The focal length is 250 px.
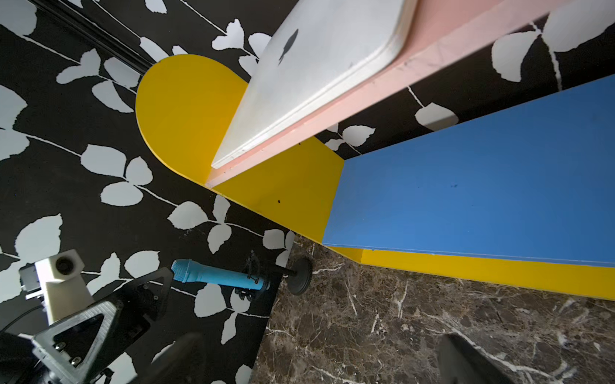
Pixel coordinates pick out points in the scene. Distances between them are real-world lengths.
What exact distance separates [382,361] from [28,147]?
0.879 meters

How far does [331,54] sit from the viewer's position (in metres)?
0.154

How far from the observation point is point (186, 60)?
1.395ft

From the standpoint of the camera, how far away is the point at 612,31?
317mm

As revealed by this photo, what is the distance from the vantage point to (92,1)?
597 millimetres

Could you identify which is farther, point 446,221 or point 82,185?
point 82,185

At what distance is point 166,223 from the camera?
2.362ft

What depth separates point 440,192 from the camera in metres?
0.366

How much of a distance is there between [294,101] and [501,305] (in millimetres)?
422

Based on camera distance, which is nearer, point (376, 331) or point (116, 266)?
point (376, 331)

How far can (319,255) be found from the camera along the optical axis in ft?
2.463

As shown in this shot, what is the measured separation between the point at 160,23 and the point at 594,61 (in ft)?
2.604

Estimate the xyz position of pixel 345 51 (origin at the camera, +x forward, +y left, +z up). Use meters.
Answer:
(0.139, -0.021, 0.072)

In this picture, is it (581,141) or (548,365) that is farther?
(548,365)

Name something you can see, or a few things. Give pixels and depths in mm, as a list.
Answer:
- stand [301,276]: 751 mm
- laptop lid [323,63]: 159 mm

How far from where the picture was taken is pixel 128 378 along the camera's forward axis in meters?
0.634

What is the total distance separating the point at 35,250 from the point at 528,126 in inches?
37.28

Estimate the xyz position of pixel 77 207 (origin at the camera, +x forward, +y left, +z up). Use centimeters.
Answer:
(62.0, 55.2, -3.6)
